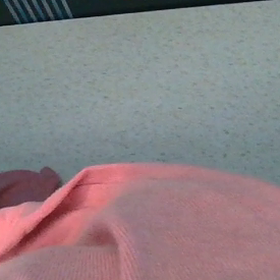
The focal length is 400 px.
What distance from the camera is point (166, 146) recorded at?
1.636 ft

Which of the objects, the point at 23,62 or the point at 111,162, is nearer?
the point at 111,162

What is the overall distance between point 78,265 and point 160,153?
1.378ft

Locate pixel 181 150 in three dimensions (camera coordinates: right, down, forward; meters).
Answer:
(0.049, 0.013, 0.488)

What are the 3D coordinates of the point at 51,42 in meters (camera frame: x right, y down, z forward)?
(-0.149, -0.163, 0.675)

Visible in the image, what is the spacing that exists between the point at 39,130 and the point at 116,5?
24.0cm

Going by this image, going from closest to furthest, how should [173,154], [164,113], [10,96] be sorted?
[173,154]
[164,113]
[10,96]

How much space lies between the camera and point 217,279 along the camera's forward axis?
0.253 feet

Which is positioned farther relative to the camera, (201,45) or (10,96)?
(10,96)

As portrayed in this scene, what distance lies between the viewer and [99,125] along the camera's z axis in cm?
54.6

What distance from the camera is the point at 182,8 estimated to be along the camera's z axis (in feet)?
2.059

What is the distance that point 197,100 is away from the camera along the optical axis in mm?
526

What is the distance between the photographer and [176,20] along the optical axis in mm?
618

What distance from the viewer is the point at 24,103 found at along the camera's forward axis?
0.612 m

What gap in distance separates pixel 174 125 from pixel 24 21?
15.18 inches

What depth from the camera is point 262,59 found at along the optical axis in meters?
0.534

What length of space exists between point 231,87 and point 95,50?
227 millimetres
